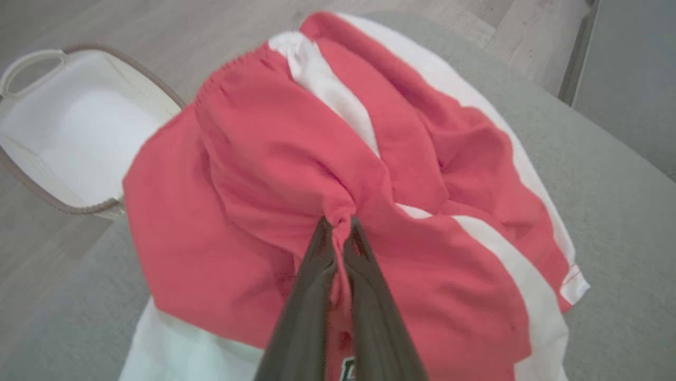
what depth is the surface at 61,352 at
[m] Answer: 0.133 m
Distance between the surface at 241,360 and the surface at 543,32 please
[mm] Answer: 1423 mm
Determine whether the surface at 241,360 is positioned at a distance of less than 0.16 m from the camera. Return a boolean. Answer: True
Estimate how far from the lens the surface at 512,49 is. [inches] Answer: 35.2 in
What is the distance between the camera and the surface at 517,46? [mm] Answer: 909 mm
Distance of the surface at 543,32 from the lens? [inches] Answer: 38.4 in
